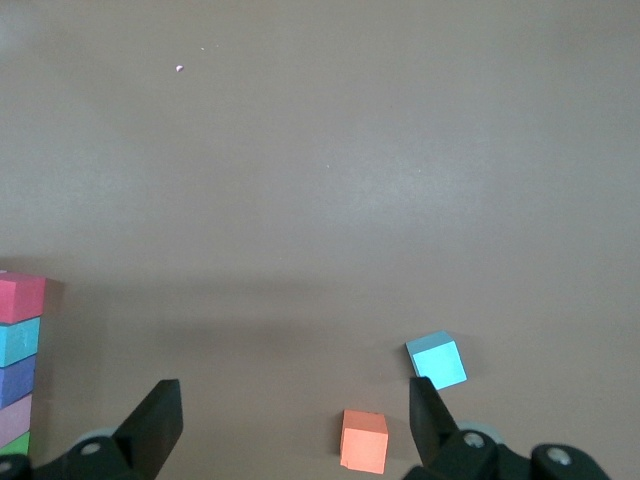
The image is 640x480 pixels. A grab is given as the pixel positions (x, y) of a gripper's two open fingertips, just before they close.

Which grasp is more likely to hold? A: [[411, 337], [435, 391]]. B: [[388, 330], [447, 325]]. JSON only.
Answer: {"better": "A", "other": "slips"}

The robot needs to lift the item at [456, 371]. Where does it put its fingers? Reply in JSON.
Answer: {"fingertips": [[431, 383], [453, 331]]}

